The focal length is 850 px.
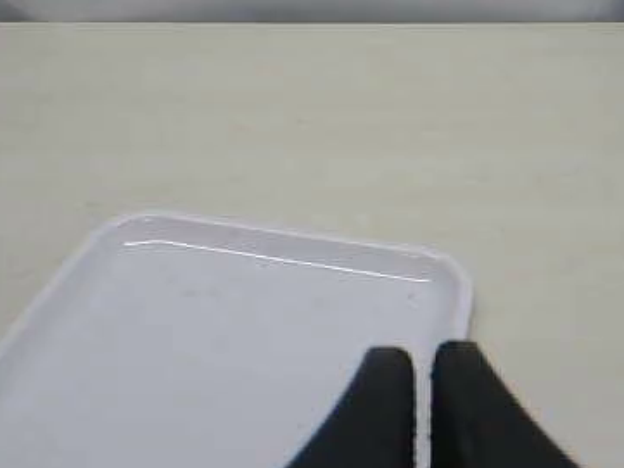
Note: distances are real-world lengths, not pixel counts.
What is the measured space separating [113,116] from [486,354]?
310 mm

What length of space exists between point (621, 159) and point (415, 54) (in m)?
0.197

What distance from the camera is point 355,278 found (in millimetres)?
431

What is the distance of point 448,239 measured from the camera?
0.456 m

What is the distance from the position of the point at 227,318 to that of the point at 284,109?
8.22 inches

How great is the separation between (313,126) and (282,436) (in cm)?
25.7

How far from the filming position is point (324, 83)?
2.001 ft

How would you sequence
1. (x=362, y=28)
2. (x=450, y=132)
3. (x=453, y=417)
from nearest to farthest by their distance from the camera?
(x=453, y=417) < (x=450, y=132) < (x=362, y=28)

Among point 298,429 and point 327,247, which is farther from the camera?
point 327,247

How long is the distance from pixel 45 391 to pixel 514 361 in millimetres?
203

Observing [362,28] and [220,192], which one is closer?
[220,192]

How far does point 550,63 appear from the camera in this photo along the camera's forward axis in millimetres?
637

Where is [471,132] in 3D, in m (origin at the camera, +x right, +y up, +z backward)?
(0.104, 0.067, -0.551)

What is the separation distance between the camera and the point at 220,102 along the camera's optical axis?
0.586m

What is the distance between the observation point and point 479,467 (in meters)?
0.082

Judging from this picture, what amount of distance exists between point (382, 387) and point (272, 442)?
25.9 centimetres

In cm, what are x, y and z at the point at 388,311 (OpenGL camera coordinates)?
(3.7, -3.8, -41.0)

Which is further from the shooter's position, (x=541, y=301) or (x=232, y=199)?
(x=232, y=199)

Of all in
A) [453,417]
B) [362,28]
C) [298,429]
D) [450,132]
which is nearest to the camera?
[453,417]

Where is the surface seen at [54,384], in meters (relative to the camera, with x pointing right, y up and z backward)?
(-0.109, -0.064, -0.380)

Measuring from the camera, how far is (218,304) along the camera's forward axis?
1.371 feet

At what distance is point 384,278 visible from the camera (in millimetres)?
429

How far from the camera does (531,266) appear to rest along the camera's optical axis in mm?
435
